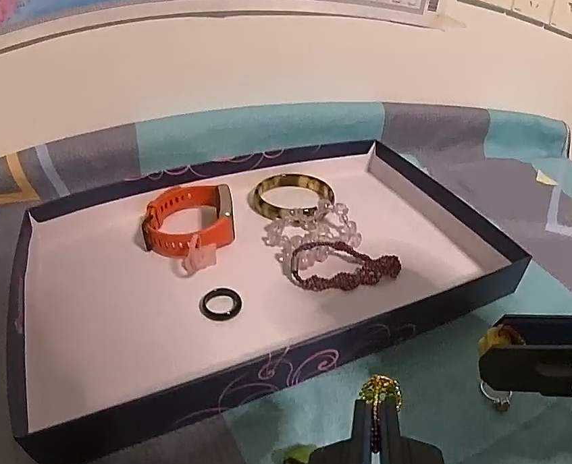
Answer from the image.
Give the depth of the spot at pixel (513, 225) relative to the camera. (Unit: centimeters) Round it.

Approximately 32 centimeters.

When you look at this picture and think about how far things are from the camera, which would you say is nearer, the spot at pixel (511, 378) or the spot at pixel (525, 253)?

The spot at pixel (511, 378) is nearer.

Is the spot at pixel (171, 324) further back in the scene than the spot at pixel (165, 125)?

no

which of the spot at pixel (562, 294) and the spot at pixel (425, 101) does the camera see from farther away

The spot at pixel (425, 101) is further away.

how far apart the spot at pixel (511, 378) and the spot at pixel (171, 324)
(Unit: centimeters) Round it.

The distance is about 17 centimeters.

How far apart, point to point, are the spot at pixel (513, 225) and the spot at pixel (562, 294) in centimeters? Round it.

The distance is about 8 centimeters.

Q: distance between the spot at pixel (425, 101) and the spot at pixel (525, 253) in centimeters? Round it.

Straight line: 29 centimeters.

